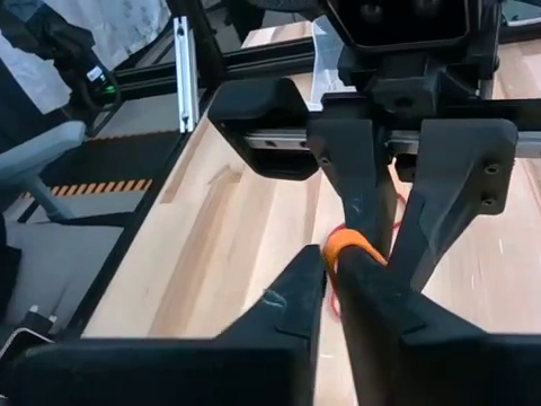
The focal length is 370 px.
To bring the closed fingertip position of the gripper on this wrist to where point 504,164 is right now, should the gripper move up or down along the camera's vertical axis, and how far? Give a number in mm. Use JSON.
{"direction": "up", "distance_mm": 31}

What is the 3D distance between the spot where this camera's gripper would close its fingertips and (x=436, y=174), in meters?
0.048

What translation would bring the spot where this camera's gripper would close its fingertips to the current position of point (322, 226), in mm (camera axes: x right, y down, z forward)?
(27, 3, 213)

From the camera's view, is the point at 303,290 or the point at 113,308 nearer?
the point at 303,290

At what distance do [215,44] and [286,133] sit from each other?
42.2cm

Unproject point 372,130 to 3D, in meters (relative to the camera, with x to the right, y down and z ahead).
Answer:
(0.038, -0.027, 0.132)

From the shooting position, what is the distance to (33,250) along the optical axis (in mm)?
717

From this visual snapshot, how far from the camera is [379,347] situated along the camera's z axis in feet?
0.226

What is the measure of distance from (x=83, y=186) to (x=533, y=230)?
231.9 cm

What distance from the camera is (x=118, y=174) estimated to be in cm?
217.3

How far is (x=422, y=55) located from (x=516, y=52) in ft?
1.245

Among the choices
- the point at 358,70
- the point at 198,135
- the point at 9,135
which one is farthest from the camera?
the point at 9,135

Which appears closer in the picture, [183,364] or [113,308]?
[183,364]

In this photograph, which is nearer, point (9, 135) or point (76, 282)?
point (76, 282)

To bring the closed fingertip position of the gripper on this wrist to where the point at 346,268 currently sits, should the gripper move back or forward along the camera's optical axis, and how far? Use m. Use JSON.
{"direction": "back", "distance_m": 0.019}

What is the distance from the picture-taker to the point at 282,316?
0.064 m

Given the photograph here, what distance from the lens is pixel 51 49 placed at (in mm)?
583

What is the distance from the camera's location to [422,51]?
0.135 meters

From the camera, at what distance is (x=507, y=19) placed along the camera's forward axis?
1.376 feet

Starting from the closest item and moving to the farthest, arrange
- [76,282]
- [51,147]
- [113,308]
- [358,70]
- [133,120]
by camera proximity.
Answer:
[358,70]
[113,308]
[76,282]
[51,147]
[133,120]

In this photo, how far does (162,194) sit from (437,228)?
13.83 inches

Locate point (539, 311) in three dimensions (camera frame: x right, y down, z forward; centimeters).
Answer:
(17.1, 6.9, 21.9)

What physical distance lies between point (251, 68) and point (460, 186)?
481 mm

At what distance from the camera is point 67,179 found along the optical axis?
2315mm

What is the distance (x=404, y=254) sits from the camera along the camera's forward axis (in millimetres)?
119

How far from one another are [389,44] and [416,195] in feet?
0.200

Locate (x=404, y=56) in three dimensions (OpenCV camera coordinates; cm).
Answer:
(5.1, -5.6, 13.6)
